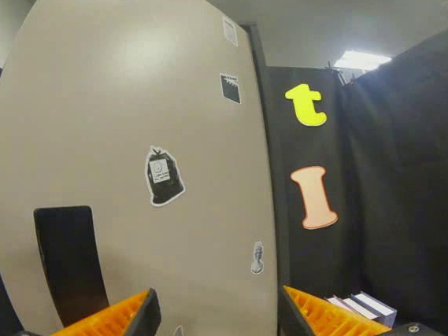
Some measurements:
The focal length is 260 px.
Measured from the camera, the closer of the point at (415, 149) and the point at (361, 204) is the point at (415, 149).
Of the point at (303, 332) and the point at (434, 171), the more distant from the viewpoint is the point at (434, 171).
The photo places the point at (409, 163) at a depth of 82.9 cm.
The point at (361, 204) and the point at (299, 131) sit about 47.7 cm from each other.
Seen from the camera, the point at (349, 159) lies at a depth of 111.9 cm.
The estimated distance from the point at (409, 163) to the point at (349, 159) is 32.2 cm.
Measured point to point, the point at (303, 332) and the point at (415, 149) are 102.7 cm apart.
